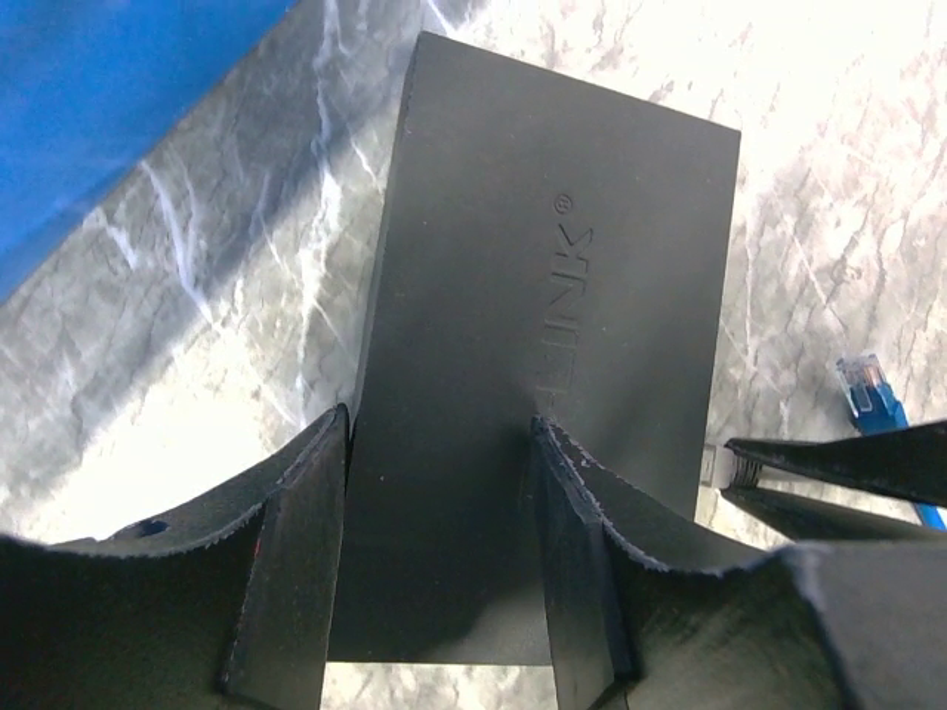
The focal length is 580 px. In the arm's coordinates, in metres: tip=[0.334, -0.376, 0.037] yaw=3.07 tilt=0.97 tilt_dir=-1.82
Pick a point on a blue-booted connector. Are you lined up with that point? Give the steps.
Blue-booted connector: at (876, 407)
Spot straight below the gripper: (448, 427)
Error right in the image ≈ 0.158 m
Error up in the image ≈ 0.005 m
Image right, in the arm's axes = (cos(yaw), sin(yaw)) = (cos(3.07), sin(3.07)) = (-0.997, 0.072)
Image up, in the arm's axes = (-sin(yaw), cos(yaw)) = (-0.072, -0.997)
Move = error right × image right + error up × image up = 0.158 × (-0.997, 0.072) + 0.005 × (-0.072, -0.997) = (-0.158, 0.006) m
Goal = tip + move = (0.334, -0.376) + (-0.158, 0.006) = (0.176, -0.370) m
Distance to move = √((-0.158)² + 0.006²) = 0.158 m
Lined up (within 0.02 m)? 0.158 ≥ 0.02, so no
